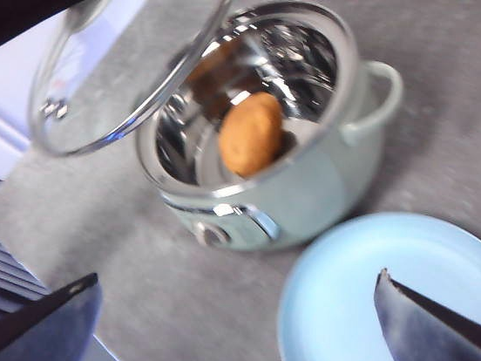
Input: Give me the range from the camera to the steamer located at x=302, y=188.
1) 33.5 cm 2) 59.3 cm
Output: 1)
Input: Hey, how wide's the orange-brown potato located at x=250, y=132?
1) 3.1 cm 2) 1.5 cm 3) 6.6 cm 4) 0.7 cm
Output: 3)
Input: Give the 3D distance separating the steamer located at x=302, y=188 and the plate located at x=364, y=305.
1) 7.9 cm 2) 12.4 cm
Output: 2)
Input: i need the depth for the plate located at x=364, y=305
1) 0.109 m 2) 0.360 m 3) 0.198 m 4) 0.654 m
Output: 2)
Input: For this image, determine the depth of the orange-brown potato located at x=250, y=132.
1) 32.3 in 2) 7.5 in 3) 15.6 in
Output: 3)
